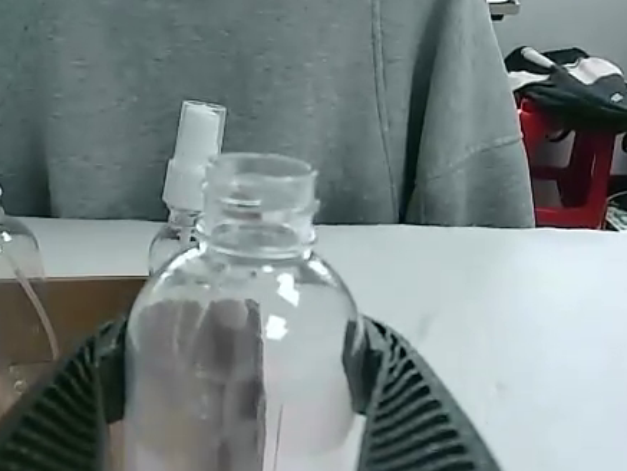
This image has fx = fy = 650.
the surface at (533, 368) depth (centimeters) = 36.5
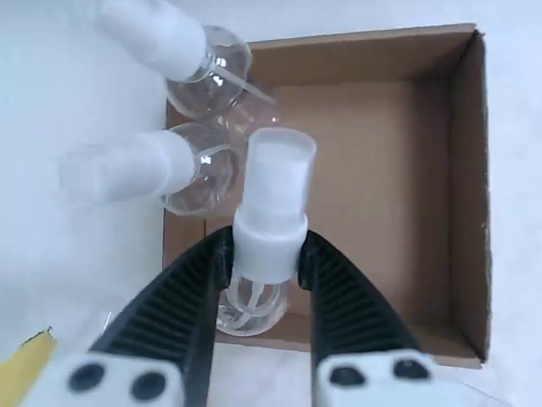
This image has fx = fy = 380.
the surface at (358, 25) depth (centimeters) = 24.6
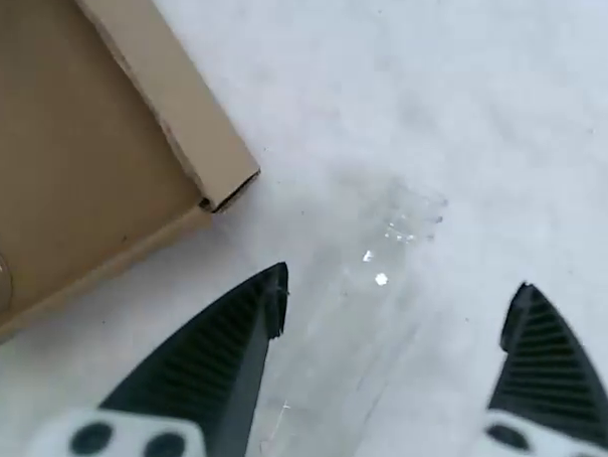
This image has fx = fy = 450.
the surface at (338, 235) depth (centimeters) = 16.3
